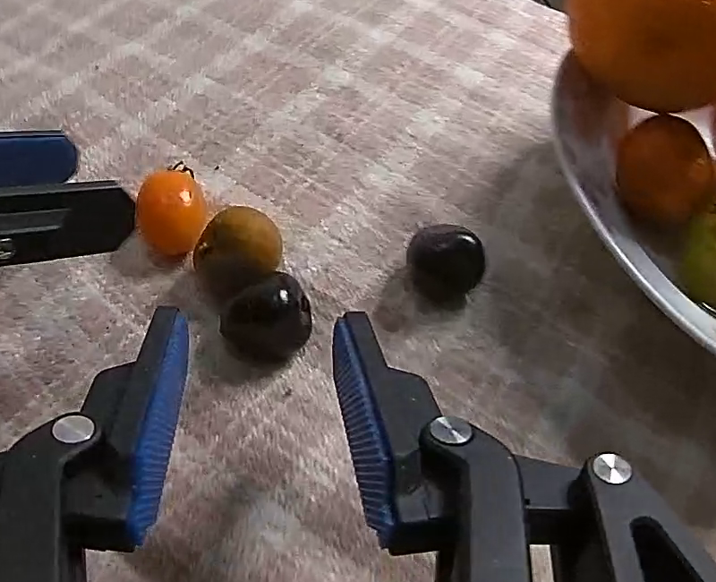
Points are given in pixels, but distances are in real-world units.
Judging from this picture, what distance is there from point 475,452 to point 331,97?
17.9 centimetres

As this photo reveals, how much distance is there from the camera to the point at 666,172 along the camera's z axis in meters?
0.162

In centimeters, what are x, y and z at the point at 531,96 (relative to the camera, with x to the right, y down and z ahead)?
(8.1, -8.3, 23.1)

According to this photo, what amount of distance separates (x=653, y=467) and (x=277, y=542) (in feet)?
0.367

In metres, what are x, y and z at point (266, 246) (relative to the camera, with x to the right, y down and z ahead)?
(-0.027, -0.013, 0.163)

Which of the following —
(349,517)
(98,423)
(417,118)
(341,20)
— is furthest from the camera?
(341,20)

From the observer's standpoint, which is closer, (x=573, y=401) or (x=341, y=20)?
(x=573, y=401)

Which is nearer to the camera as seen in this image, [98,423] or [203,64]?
[98,423]

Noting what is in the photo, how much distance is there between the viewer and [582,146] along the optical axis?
17.7cm

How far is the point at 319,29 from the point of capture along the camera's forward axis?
9.76 inches

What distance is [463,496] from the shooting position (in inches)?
2.93

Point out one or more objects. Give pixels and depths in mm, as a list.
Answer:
- small orange tomato (170, 210): 169 mm
- brownish-green fruit (238, 249): 159 mm
- dark fruit (267, 317): 149 mm

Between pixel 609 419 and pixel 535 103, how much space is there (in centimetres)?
14.0

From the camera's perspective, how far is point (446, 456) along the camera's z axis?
3.24 inches

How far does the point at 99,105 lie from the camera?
0.704 feet

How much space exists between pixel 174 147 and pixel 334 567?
16.4cm

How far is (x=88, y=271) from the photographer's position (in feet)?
0.562

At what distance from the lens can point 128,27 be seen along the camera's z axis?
9.76 inches
